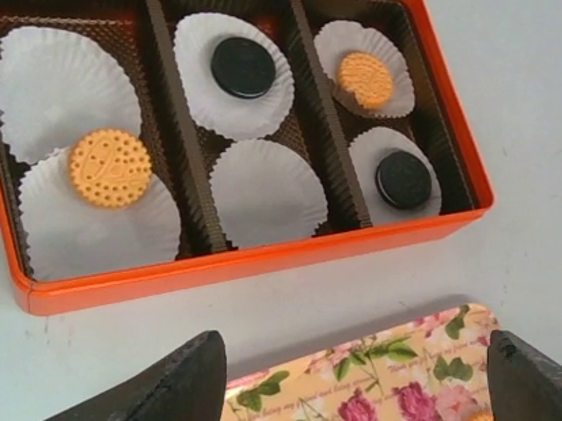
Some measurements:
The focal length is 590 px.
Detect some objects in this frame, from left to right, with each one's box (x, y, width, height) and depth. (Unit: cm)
1. white paper baking cup: [20, 148, 161, 133]; 33.9 cm
2. round yellow biscuit: [68, 129, 84, 79]; 34.7 cm
3. white paper baking cup: [174, 14, 121, 126]; 40.5 cm
4. white paper baking cup: [210, 140, 117, 109]; 40.3 cm
5. black round cookie: [210, 37, 66, 62]; 41.7 cm
6. white paper baking cup: [315, 20, 100, 98]; 46.3 cm
7. round yellow biscuit: [337, 52, 57, 58]; 46.7 cm
8. white paper baking cup: [349, 126, 92, 99]; 44.8 cm
9. black round cookie: [375, 151, 58, 59]; 45.8 cm

